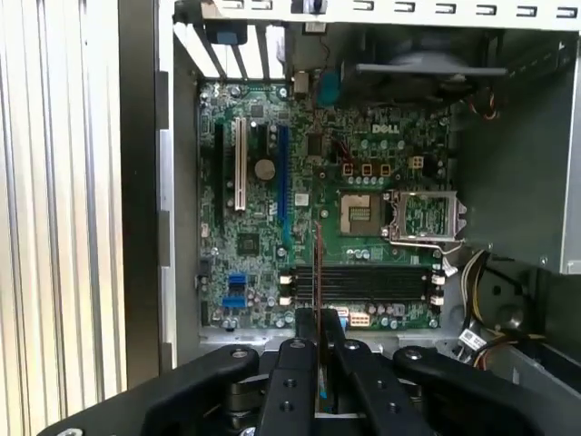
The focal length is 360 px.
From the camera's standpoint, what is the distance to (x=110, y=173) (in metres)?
0.36

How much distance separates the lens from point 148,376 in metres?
0.20

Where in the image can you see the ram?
(318,259)

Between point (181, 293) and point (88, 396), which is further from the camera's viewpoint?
point (88, 396)

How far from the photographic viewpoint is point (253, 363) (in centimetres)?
10.6

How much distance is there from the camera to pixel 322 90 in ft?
1.03

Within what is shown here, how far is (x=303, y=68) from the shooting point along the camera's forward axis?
1.012 feet

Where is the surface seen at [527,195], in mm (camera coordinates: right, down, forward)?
(166, -19, 249)

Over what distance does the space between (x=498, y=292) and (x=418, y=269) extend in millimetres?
98

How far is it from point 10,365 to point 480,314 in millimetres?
501

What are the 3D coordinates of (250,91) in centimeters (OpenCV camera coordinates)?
(-3.9, -12.5, 34.2)

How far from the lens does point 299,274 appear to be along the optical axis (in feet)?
1.16

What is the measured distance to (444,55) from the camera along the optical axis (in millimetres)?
207

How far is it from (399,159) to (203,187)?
0.634 ft

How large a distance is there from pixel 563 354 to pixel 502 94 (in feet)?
0.76

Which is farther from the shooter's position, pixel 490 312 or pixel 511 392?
pixel 490 312

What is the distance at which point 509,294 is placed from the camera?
1.233 ft

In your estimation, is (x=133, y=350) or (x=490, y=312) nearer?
(x=133, y=350)
